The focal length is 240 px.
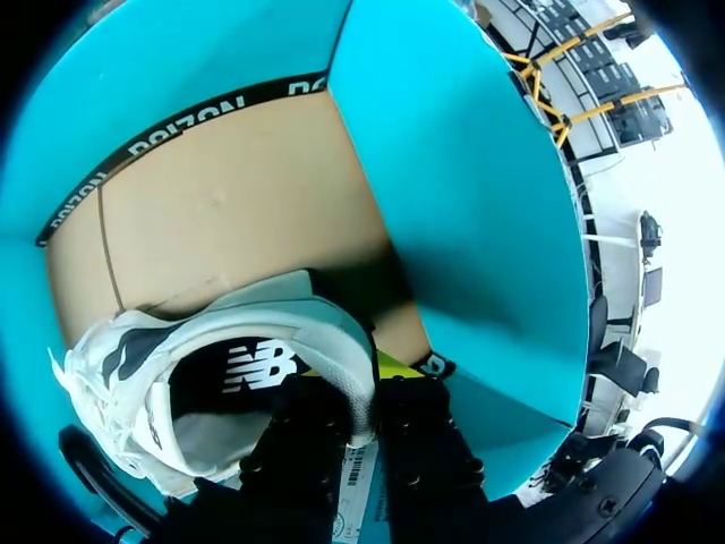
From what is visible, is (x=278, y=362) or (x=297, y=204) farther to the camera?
(x=297, y=204)

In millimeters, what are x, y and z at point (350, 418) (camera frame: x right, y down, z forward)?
(-5, 56, 76)

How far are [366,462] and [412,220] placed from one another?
0.159 meters

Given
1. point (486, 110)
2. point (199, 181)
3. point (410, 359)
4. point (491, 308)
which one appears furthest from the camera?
point (410, 359)

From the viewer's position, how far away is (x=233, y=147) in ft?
0.518

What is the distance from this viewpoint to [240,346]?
12.6 cm

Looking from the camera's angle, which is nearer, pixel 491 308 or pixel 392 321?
pixel 491 308

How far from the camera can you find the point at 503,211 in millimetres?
85

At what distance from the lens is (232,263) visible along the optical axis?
6.37 inches

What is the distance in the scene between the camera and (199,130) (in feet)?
0.481

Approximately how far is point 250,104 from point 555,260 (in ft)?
0.775

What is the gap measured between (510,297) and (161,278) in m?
0.238

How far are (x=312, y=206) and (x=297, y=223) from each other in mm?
17

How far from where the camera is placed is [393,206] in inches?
6.67

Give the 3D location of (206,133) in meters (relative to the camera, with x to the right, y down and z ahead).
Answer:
(-0.135, -0.115, 0.149)

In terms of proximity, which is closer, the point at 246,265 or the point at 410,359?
the point at 246,265

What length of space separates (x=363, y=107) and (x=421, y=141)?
0.066 metres

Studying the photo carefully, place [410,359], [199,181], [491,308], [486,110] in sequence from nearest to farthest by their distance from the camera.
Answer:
1. [486,110]
2. [491,308]
3. [199,181]
4. [410,359]

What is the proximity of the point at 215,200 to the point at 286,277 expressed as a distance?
0.085 metres

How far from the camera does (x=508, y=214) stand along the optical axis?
8.4 centimetres

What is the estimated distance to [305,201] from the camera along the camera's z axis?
0.176 metres

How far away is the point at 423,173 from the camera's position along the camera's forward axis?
0.406 feet

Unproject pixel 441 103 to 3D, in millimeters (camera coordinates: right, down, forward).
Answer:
(34, -73, 86)
